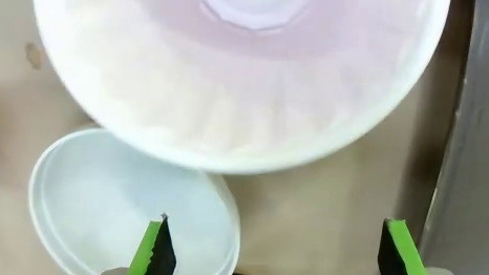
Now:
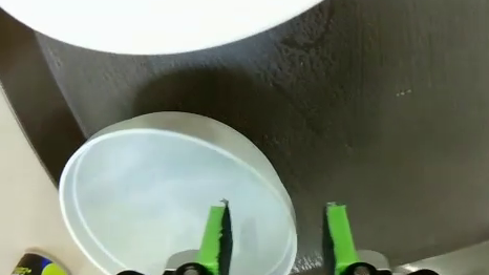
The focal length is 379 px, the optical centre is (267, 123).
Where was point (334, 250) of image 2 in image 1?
on the gripper
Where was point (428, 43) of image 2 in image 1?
out of view
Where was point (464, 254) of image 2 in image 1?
out of view
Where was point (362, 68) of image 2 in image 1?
out of view
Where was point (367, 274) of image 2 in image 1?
on the gripper
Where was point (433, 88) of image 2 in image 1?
out of view
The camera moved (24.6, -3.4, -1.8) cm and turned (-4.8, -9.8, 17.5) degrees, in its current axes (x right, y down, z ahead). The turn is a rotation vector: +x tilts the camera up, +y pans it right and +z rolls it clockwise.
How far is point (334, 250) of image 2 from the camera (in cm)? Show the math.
Same point in image 1: it moves with the camera, so can't triangulate
Estimated depth ~ 11.7 cm
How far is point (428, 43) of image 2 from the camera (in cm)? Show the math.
Same point in image 1: out of view, so can't triangulate
Estimated depth ~ 17.0 cm
